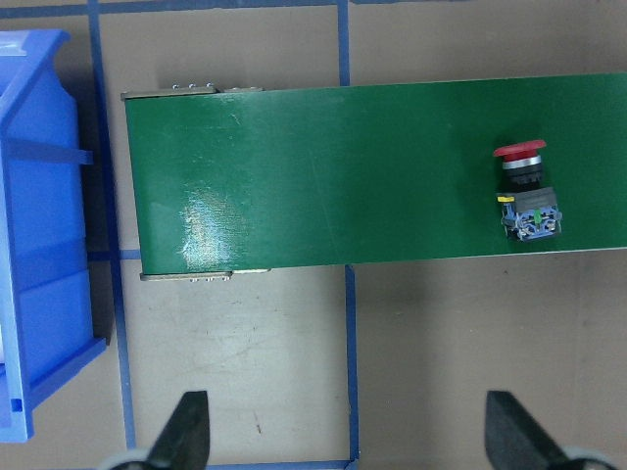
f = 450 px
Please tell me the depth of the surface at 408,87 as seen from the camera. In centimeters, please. 37.6
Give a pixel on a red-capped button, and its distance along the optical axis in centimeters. 524,191, 37.1 cm
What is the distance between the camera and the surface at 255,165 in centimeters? 38.2
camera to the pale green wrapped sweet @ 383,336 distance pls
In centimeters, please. Pale green wrapped sweet not visible
